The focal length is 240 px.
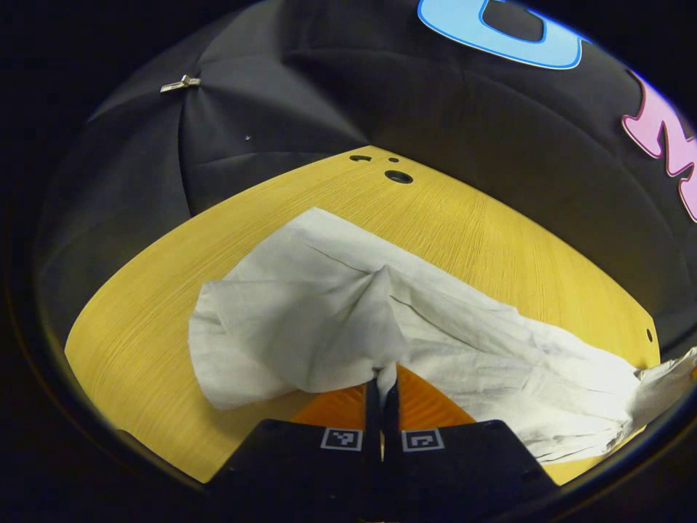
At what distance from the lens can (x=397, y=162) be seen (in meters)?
0.428

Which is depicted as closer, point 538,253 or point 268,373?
point 268,373

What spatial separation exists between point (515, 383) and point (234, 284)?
0.235 m

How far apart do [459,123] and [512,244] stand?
0.849ft

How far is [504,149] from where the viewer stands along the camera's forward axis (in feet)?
0.968

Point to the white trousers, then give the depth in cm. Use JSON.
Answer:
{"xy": [355, 312], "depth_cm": 15.8}

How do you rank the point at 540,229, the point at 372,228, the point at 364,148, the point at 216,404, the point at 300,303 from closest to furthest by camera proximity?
1. the point at 216,404
2. the point at 300,303
3. the point at 372,228
4. the point at 540,229
5. the point at 364,148

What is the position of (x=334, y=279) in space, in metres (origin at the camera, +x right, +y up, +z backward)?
(-0.012, -0.016, -0.185)

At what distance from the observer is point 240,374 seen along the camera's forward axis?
0.398 ft

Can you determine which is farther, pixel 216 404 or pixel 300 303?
pixel 300 303

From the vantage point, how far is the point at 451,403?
3.19 inches

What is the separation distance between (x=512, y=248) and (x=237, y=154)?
60.0 cm

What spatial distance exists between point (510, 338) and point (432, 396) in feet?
0.380

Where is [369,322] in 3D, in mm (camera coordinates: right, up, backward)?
(13, -46, -150)

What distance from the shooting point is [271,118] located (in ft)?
1.345

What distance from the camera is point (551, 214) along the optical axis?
1.051 ft

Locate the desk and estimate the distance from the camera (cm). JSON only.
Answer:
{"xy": [486, 225], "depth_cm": 30.0}

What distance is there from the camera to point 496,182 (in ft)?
1.191

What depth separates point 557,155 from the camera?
0.228 meters
